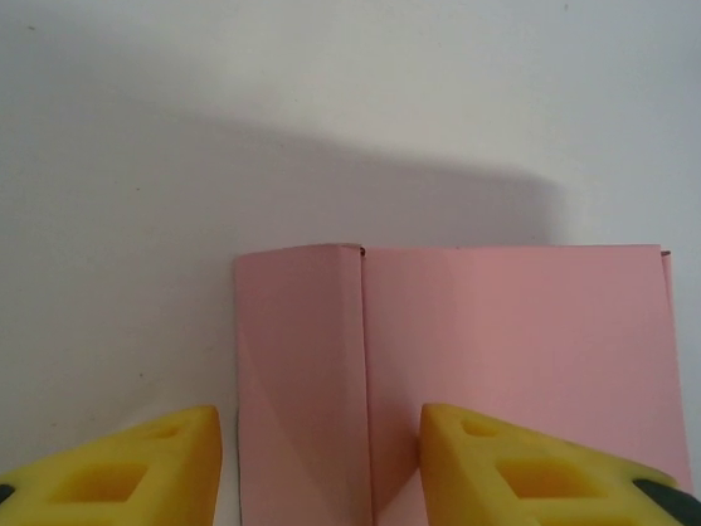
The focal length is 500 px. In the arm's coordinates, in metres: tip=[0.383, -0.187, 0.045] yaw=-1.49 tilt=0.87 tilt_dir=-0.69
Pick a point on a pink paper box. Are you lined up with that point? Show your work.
Pink paper box: pixel (551, 340)
Going straight down, the gripper lands at: (326, 428)
Gap right in the picture ≈ 0.062 m
Gap up in the picture ≈ 0.014 m
Picture right, in the arm's axes = (cos(yaw), sin(yaw)) = (cos(-1.49), sin(-1.49)) = (0.081, -0.997)
Picture up, in the arm's axes = (-sin(yaw), cos(yaw)) = (0.997, 0.081)
Move = gap right × picture right + gap up × picture up = 0.062 × (0.081, -0.997) + 0.014 × (0.997, 0.081) = (0.019, -0.061) m
Target = tip + move = (0.383, -0.187) + (0.019, -0.061) = (0.402, -0.248) m
Length of the move = √(0.019² + (-0.061)²) = 0.064 m
Lined up (within 0.02 m)? 0.064 ≥ 0.02, so no
